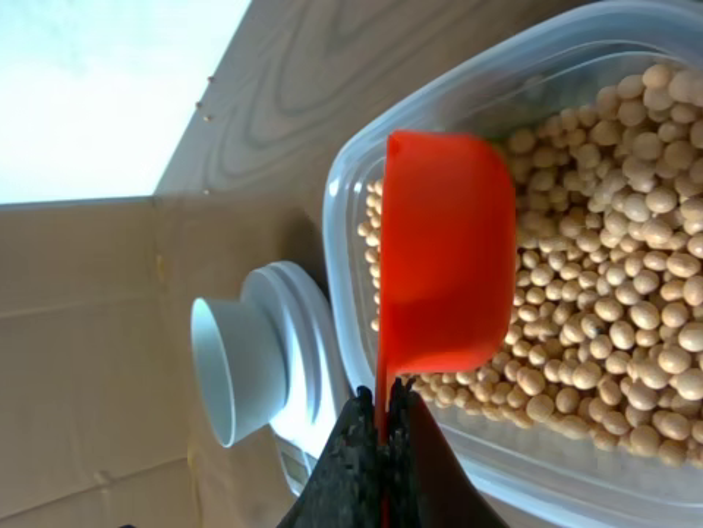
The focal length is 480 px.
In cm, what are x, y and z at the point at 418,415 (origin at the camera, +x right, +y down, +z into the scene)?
(1.1, 2.5, 7.8)

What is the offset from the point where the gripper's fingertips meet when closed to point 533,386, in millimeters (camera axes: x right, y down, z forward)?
(51, 3, 46)

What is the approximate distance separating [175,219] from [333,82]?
2.151ft

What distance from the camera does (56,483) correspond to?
38.36 inches

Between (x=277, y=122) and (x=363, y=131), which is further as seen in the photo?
(x=277, y=122)

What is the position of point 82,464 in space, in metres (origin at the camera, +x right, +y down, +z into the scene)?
(-0.554, 0.413, 0.998)

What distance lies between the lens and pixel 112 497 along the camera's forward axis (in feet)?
3.328

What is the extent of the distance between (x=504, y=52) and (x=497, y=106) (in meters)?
0.019

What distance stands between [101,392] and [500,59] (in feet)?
3.685

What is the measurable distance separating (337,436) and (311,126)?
1.020ft

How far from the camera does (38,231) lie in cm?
100.9

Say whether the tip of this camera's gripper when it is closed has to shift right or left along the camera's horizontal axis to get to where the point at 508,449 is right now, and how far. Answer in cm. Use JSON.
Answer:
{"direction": "right", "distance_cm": 4.3}

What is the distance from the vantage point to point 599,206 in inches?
4.76

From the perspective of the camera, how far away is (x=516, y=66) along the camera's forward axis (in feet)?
0.373

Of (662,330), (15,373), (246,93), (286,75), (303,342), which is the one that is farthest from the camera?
(15,373)

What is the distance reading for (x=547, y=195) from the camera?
0.449 feet

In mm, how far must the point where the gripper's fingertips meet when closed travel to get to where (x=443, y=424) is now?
79

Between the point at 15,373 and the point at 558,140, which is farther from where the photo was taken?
the point at 15,373

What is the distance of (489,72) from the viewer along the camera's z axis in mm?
119

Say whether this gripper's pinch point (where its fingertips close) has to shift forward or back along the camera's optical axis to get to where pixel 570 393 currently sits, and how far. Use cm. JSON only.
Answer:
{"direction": "forward", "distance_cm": 3.8}

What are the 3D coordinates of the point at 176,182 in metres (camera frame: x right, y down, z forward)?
(-0.303, -0.141, 0.837)

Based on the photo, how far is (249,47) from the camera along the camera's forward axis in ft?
1.477

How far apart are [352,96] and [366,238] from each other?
14.5 centimetres

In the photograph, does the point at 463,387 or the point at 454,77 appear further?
the point at 463,387

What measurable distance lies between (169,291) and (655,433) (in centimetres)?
106.0

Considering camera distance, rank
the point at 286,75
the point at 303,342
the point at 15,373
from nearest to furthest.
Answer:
the point at 303,342
the point at 286,75
the point at 15,373

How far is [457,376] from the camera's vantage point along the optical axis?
0.167 m
